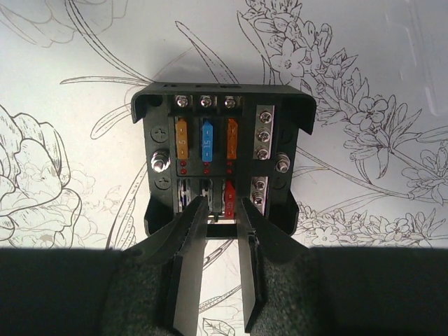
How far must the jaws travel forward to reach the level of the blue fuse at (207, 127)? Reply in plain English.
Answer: Along where the gripper points, the separation between its tips and the blue fuse at (207, 127) is 1.9cm.
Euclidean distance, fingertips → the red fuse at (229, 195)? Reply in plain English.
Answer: Measured at the fingertips, my distance to the red fuse at (229, 195) is 1.2cm.
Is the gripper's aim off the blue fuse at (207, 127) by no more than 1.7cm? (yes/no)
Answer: No.
